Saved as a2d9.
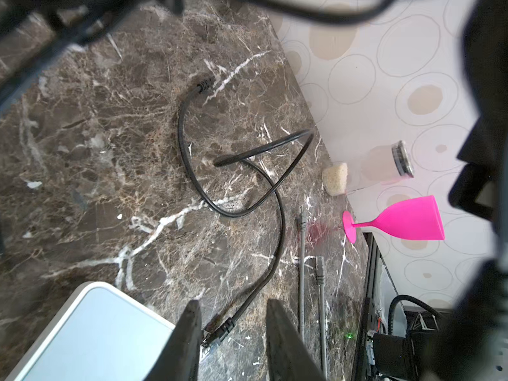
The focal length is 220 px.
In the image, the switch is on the left.
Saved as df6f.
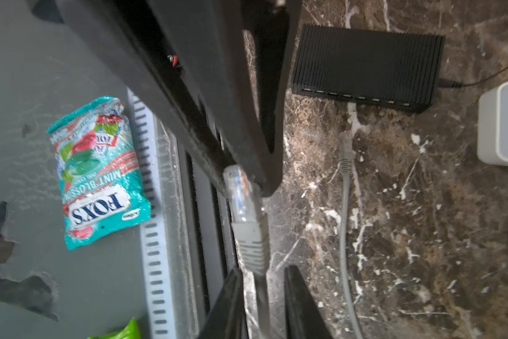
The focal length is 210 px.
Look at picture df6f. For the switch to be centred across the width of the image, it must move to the left.
